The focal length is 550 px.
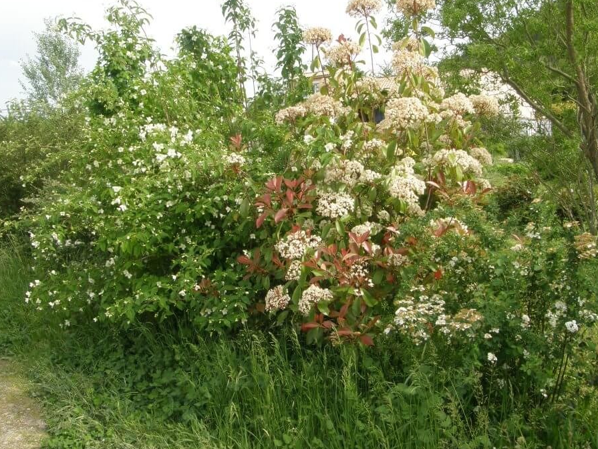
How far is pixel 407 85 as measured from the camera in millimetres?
3693

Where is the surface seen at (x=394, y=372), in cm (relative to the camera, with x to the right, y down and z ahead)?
(51, 78, 293)

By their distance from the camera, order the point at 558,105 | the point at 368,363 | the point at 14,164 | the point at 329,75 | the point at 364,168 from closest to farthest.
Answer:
the point at 368,363 < the point at 364,168 < the point at 329,75 < the point at 558,105 < the point at 14,164

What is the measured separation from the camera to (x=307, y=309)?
2863 mm

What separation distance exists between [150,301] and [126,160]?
1.06 meters

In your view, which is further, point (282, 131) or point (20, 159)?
point (20, 159)

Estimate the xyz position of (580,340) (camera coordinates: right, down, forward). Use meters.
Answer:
(1.52, 0.62, 2.98)

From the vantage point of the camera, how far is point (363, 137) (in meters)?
3.57

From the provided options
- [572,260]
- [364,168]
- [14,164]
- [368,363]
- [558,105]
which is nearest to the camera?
[572,260]

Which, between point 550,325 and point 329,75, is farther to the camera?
point 329,75

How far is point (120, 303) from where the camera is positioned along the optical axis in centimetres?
353

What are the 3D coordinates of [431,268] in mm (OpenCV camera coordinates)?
(654, 215, 2712)

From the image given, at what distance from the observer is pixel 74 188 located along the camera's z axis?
15.0 ft

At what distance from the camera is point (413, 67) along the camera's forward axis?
12.0 ft

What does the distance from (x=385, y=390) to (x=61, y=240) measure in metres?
2.63

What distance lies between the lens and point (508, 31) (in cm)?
482

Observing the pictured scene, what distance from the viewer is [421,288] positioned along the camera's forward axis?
2.67 meters

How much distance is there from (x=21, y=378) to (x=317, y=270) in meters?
2.65

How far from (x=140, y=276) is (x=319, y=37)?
6.95 feet

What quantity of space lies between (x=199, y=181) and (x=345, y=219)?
46.8 inches

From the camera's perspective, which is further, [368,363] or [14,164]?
[14,164]

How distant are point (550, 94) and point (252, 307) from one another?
326 cm

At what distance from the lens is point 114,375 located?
3.84m
